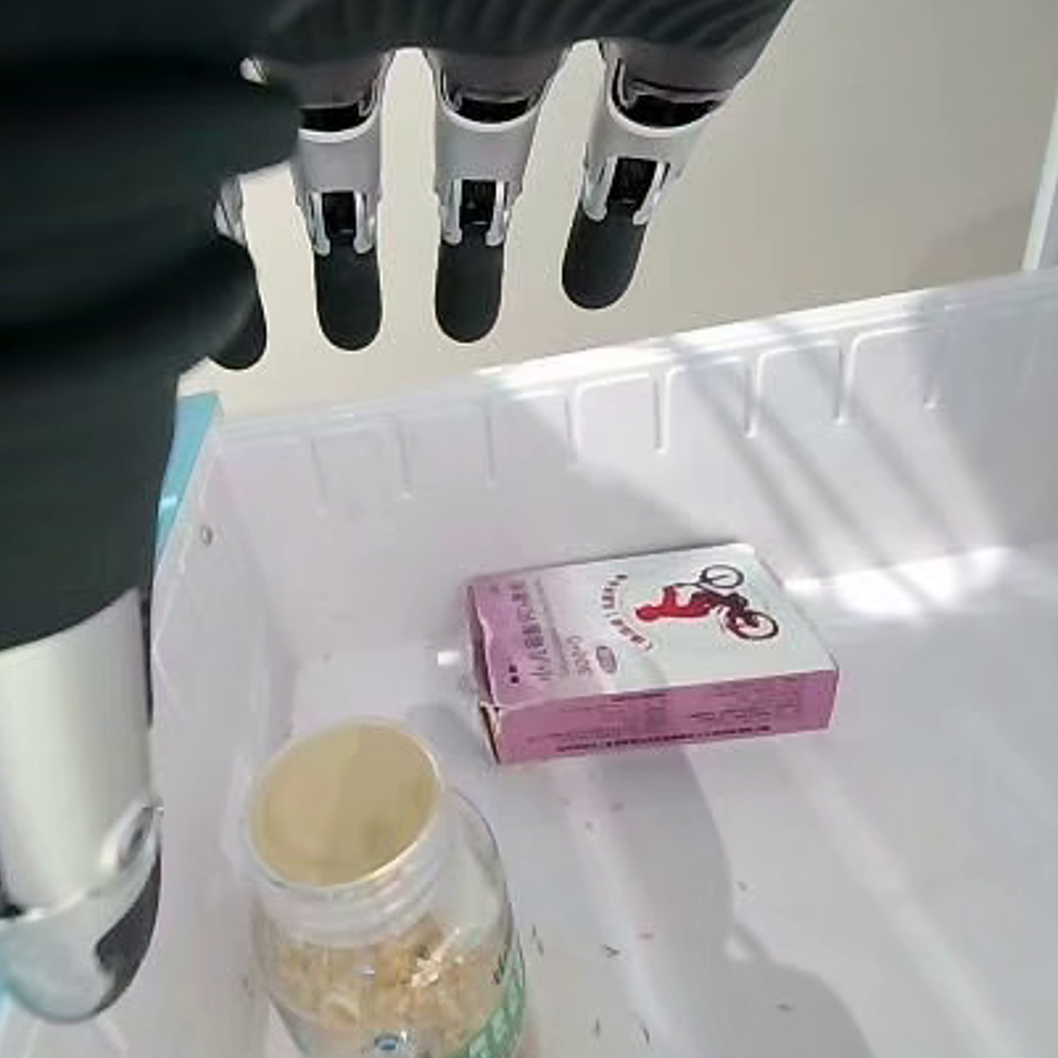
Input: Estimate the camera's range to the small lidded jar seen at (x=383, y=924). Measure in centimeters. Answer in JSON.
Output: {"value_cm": 14.7}
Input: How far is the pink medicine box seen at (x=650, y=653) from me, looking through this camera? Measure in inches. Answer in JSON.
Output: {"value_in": 10.6}
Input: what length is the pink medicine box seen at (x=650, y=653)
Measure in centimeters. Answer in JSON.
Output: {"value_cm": 11.2}
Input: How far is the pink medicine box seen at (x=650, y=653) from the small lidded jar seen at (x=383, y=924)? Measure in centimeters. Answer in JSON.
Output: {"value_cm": 15.0}
